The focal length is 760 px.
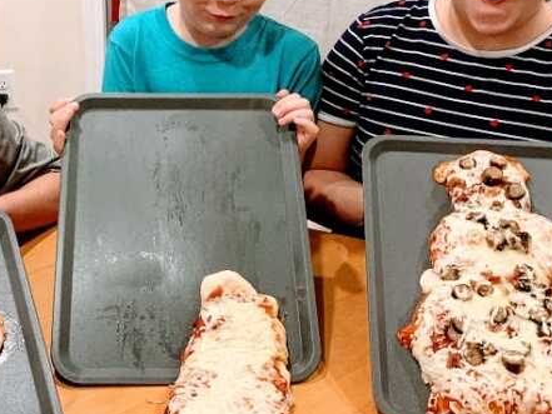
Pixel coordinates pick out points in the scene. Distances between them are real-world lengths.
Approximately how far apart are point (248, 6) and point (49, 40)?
1430mm

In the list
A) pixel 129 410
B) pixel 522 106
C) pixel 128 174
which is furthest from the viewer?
pixel 522 106

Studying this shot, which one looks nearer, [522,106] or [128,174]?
[128,174]

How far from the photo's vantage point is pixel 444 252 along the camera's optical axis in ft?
3.53

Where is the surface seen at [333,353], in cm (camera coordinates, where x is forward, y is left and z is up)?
(109, -8, -20)

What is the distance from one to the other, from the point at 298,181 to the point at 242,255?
142 millimetres

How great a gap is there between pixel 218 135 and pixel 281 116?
100 millimetres

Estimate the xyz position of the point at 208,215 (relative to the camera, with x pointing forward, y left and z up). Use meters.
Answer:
(1.12, 0.10, -0.01)

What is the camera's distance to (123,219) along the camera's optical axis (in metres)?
1.10

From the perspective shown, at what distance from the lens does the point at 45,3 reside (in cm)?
243

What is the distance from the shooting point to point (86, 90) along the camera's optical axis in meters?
2.61

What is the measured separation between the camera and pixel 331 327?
1132 millimetres

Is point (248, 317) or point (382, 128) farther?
point (382, 128)

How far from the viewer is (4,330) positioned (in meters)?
0.97

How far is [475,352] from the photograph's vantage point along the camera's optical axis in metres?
0.98

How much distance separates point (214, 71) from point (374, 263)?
1.72 feet

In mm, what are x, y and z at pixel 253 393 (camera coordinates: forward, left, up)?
(932, 29, -220)

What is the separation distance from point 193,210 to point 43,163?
386 millimetres

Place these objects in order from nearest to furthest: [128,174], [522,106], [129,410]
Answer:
[129,410]
[128,174]
[522,106]

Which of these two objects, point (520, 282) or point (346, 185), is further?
point (346, 185)

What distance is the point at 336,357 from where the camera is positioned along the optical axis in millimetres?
1082

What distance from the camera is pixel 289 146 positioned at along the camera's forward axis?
118 cm

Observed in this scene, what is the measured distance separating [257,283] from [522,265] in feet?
1.13
